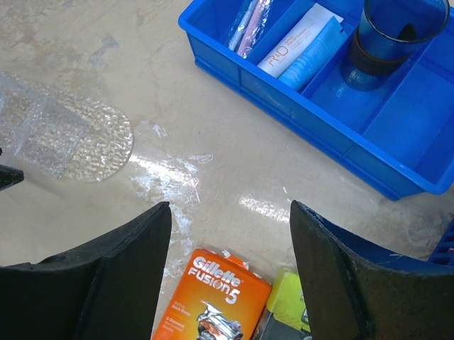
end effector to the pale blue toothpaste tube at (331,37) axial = 303 millimeters
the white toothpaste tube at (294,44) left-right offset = 83 millimeters right
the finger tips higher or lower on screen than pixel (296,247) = higher
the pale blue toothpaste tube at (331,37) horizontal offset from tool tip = 136 millimeters right
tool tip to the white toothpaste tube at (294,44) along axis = 292 millimeters
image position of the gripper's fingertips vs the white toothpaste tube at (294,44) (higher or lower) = lower
